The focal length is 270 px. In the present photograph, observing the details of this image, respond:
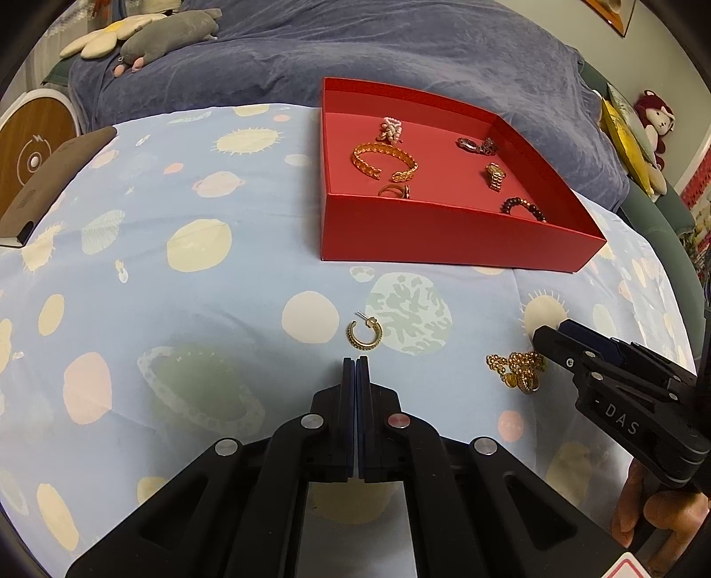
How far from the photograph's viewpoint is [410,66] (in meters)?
0.553

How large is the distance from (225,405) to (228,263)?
0.081 meters

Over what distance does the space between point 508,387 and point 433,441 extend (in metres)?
0.100

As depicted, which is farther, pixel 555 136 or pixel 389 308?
pixel 555 136

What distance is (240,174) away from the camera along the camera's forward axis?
0.192m

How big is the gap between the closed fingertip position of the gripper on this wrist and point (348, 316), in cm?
2.9

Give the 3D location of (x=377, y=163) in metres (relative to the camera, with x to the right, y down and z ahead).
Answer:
(0.019, -0.122, 0.227)

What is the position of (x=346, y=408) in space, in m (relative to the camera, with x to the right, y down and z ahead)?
(-0.003, 0.036, 0.085)

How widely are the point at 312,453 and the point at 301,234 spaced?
0.436 feet

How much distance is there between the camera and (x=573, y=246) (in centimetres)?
16.6

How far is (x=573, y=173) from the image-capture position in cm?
66.7

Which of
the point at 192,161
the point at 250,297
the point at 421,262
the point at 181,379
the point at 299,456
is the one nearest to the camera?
the point at 299,456

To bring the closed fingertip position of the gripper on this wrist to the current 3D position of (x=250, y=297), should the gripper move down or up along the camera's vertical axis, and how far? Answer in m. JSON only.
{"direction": "up", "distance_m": 0.036}

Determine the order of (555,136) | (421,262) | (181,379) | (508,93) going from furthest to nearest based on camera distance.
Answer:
(508,93), (555,136), (421,262), (181,379)

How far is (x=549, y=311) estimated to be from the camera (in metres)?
0.176

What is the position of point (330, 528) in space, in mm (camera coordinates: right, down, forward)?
(-12, 100, 89)

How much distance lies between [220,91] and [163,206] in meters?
0.662

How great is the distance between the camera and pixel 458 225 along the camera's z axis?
0.469 ft

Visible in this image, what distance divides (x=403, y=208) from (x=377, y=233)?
0.021 meters

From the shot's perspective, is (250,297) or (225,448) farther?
(250,297)

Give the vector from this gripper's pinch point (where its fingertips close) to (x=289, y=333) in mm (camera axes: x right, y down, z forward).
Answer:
(-33, -17, 3)

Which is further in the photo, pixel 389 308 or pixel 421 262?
pixel 421 262

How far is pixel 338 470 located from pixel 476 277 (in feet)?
0.509

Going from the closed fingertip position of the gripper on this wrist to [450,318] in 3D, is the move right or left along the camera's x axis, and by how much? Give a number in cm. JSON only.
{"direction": "right", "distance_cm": 5.5}

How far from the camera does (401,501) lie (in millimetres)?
100

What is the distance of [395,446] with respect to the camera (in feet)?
0.234

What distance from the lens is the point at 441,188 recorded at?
0.739 ft
